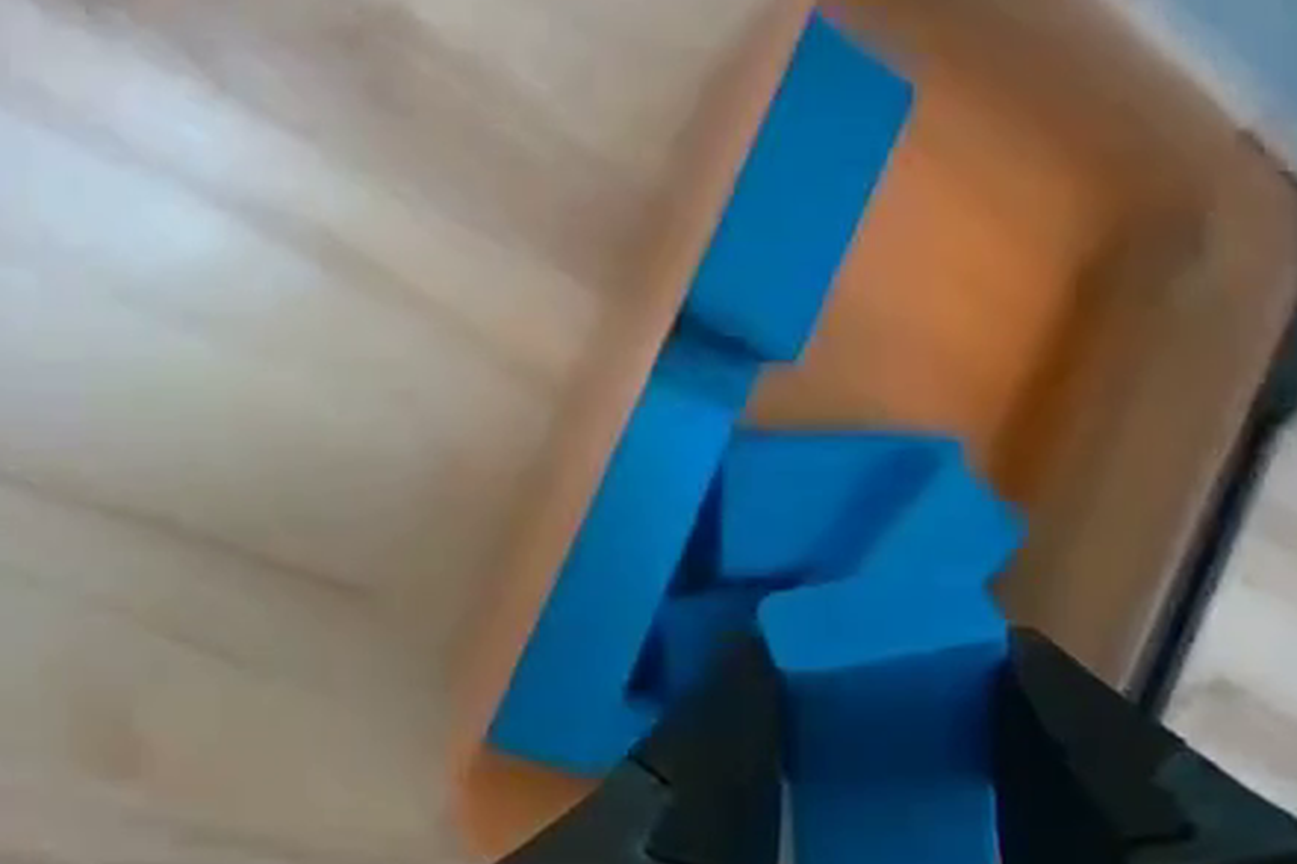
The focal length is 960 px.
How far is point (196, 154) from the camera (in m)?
0.177
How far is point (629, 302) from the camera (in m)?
0.215
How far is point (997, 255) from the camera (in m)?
0.254
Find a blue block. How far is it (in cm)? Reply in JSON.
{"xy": [841, 101], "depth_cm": 18.2}
